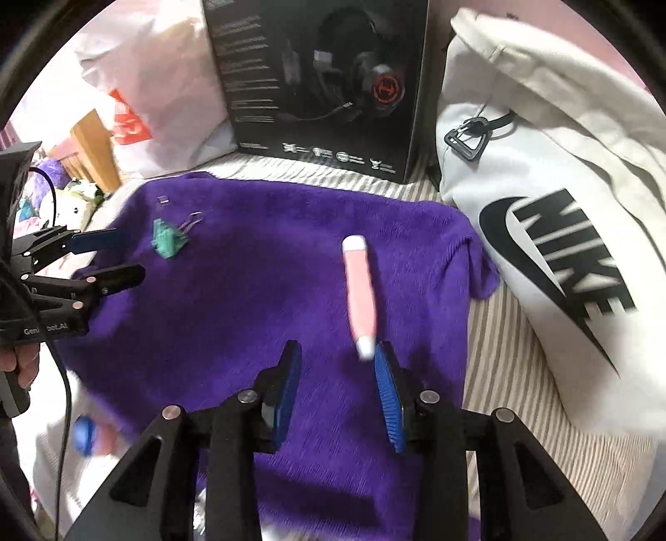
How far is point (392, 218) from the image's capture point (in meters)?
0.178

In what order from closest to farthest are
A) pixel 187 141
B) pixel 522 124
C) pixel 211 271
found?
1. pixel 522 124
2. pixel 211 271
3. pixel 187 141

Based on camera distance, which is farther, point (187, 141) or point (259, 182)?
point (187, 141)

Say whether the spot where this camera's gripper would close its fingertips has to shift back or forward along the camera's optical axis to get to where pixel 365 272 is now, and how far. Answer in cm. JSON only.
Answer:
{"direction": "forward", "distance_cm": 4.0}

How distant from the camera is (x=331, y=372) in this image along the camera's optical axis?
149 millimetres

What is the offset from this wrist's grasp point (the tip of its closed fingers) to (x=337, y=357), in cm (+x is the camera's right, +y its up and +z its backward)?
(-0.2, -0.9, -2.4)

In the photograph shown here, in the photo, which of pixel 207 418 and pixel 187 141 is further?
pixel 187 141

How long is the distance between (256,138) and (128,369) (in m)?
0.273

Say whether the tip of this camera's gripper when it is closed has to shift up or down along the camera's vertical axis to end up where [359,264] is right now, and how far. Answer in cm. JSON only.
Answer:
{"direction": "up", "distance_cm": 4.9}

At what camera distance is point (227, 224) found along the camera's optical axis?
0.213m

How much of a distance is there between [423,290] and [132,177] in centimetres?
45.6

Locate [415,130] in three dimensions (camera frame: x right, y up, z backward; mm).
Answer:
(66, 133, -188)

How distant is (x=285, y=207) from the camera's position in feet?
0.648

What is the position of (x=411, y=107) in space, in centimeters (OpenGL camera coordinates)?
(5.9, 14.3, -16.6)

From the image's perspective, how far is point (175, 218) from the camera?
0.724 feet

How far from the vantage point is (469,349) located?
157 mm

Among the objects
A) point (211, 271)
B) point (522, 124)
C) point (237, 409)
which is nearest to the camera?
point (237, 409)

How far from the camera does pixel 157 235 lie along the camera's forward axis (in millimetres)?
193

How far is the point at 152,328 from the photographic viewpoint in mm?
165

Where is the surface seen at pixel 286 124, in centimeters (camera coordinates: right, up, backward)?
(-5.5, 16.5, -22.6)

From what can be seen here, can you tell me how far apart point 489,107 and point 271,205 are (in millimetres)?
194

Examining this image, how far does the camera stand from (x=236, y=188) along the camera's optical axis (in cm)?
19.8

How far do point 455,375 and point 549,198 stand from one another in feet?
0.386

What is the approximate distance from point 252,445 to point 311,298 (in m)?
0.119

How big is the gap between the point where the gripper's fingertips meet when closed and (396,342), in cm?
4.4

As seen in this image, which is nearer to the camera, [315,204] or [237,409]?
[237,409]

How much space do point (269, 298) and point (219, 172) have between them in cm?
20.0
